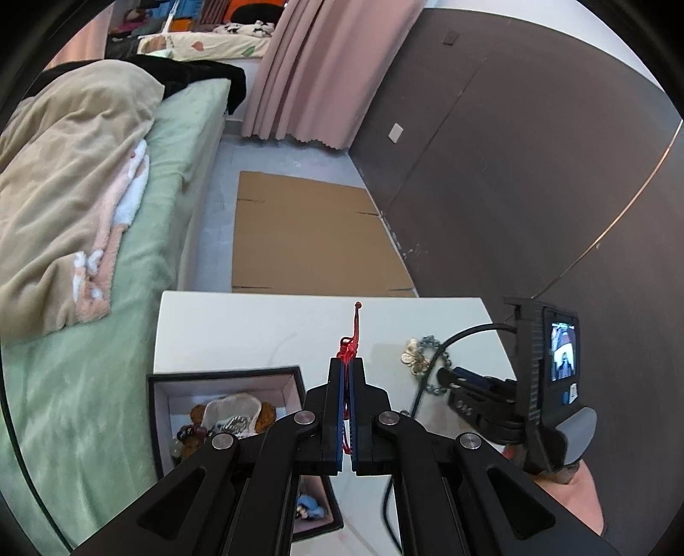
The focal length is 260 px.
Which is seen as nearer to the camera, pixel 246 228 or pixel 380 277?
pixel 246 228

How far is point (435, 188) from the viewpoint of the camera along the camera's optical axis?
918mm

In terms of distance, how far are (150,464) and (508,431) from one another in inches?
10.68

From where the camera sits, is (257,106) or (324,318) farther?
(257,106)

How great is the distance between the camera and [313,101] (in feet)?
3.76

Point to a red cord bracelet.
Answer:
(352, 342)

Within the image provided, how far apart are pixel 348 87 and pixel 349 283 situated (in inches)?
43.94

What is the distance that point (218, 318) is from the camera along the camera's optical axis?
8.80 inches

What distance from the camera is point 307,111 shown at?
1199mm

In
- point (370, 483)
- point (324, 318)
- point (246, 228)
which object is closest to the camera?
point (370, 483)

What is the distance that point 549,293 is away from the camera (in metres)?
0.54

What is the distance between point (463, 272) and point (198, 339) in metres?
0.82

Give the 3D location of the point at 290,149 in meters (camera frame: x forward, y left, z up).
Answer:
(1.359, 0.314, 0.868)

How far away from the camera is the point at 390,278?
102.3cm

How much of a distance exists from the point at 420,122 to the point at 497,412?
1.20 meters

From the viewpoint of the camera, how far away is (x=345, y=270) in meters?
0.95

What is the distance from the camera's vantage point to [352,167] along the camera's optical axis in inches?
58.31

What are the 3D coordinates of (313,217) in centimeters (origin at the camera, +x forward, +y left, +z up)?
(106.7, 12.8, 33.6)
